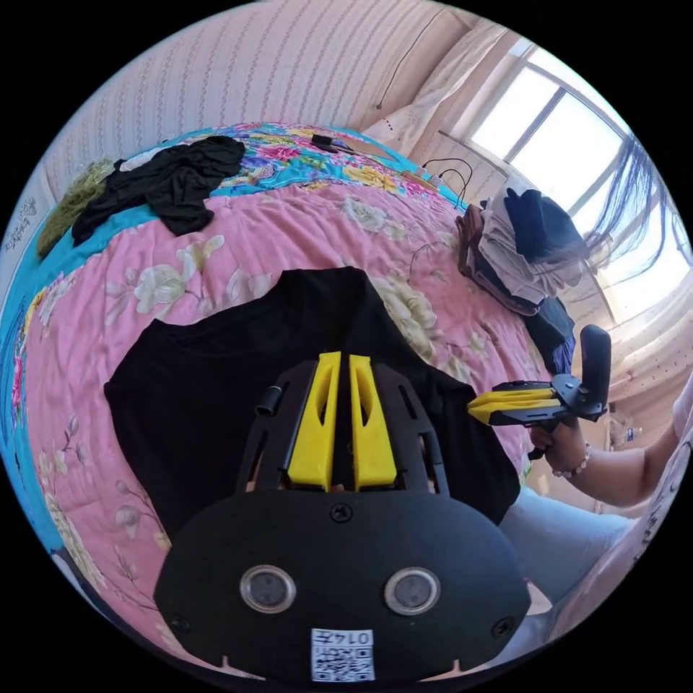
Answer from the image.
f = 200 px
please estimate depth for the point at (193, 270)
Roughly is fine. Use a full sentence.
Answer:
In camera coordinates, the point at (193, 270) has a depth of 25 centimetres.
please estimate depth for the point at (381, 419)
Roughly is fine. Use a full sentence.
Answer:
In camera coordinates, the point at (381, 419) has a depth of 8 centimetres.
please estimate depth for the point at (366, 272)
Roughly is fine. Use a full sentence.
Answer:
In camera coordinates, the point at (366, 272) has a depth of 35 centimetres.
please estimate depth for the point at (491, 502)
Roughly is fine. Use a full sentence.
Answer:
In camera coordinates, the point at (491, 502) has a depth of 25 centimetres.
please estimate depth for the point at (461, 446)
Roughly is fine. Use a full sentence.
Answer:
In camera coordinates, the point at (461, 446) has a depth of 27 centimetres.
please estimate depth for the point at (487, 362)
Roughly is fine. Use a full sentence.
Answer:
In camera coordinates, the point at (487, 362) has a depth of 36 centimetres.
How far does the point at (314, 437) lie from the point of view of this shot? Roughly is fine. Use a full sentence.
Answer:
The distance from the camera to the point at (314, 437) comes out to 7 centimetres.
